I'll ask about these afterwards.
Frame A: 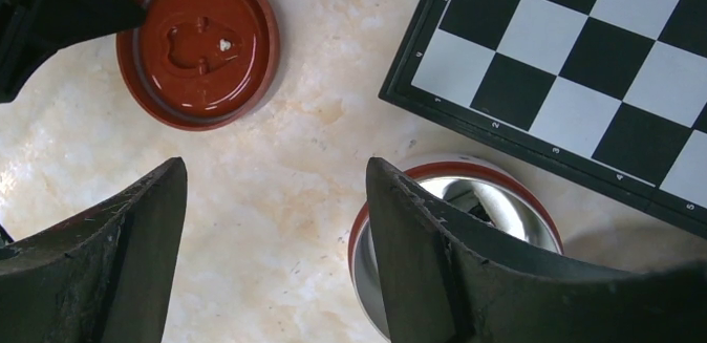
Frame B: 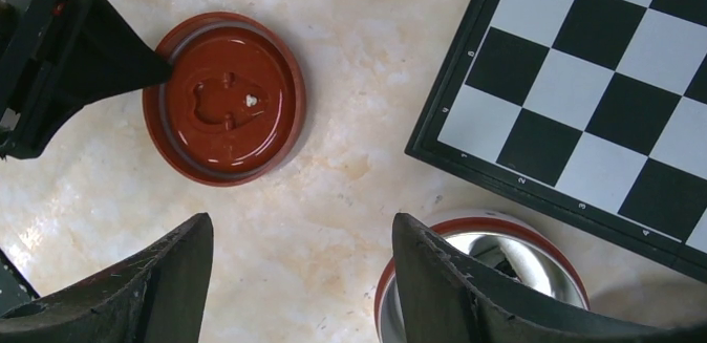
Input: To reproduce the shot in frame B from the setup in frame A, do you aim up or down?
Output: Up.
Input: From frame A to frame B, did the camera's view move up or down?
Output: Up.
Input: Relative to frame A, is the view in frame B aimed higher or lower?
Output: Higher.
